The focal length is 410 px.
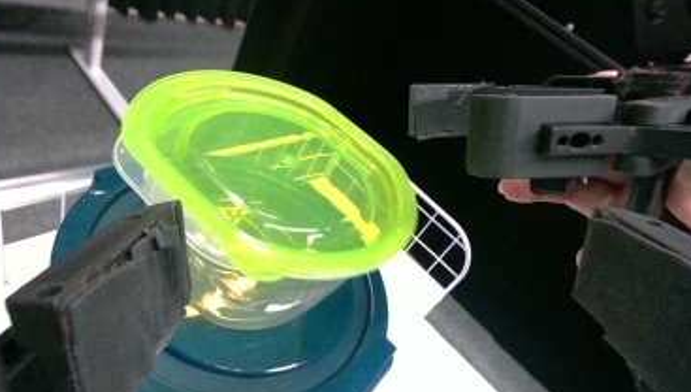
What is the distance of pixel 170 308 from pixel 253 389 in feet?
0.291

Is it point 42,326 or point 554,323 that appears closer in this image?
point 42,326

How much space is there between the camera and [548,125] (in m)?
0.111

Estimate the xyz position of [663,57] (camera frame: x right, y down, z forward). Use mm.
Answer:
(136, -59, 175)

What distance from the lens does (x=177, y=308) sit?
85mm

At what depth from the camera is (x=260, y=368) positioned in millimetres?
161

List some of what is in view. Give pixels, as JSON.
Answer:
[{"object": "green-lidded container", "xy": [266, 178]}]

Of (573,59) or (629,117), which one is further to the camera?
(573,59)

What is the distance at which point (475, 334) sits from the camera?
144.1 cm

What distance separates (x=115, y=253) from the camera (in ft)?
0.215

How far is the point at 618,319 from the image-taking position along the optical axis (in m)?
0.079

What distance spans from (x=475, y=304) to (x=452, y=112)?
1.332m

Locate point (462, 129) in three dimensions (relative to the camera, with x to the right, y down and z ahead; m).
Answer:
(0.055, -0.031, 0.194)

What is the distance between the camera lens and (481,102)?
0.115 metres

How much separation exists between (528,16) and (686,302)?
3.842 ft

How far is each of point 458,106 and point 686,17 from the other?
0.092m

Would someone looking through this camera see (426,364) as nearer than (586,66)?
Yes

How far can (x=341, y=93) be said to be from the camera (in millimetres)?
1437
